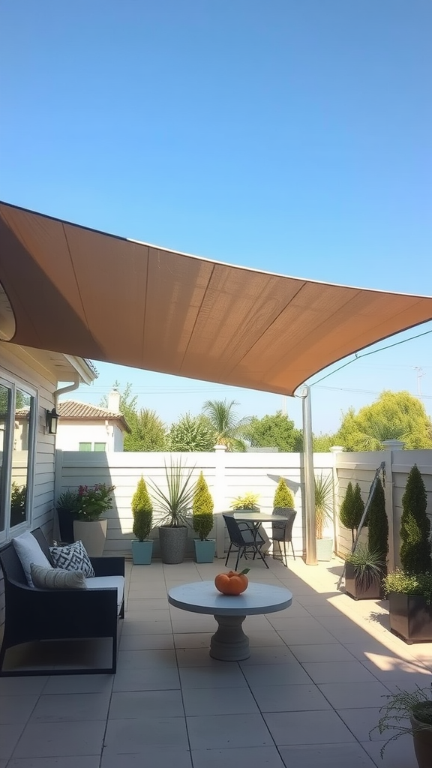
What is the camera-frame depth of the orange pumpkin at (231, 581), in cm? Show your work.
Edges: (214, 582), (248, 582)
True size parallel to the image plane ≈ 25.2 cm
Size in the image = 248 - 214 = 34 px
Focal length ≈ 560 px
Distance from the camera = focal length × true size / size in the image = 560 × 25.2 / 34 = 415.1 cm
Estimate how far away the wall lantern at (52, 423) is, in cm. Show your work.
Edges: (53, 408), (53, 434)
True size parallel to the image plane ≈ 35.3 cm
Size in the image = 434 - 408 = 26 px
Distance from the camera = focal length × true size / size in the image = 560 × 35.3 / 26 = 760.3 cm
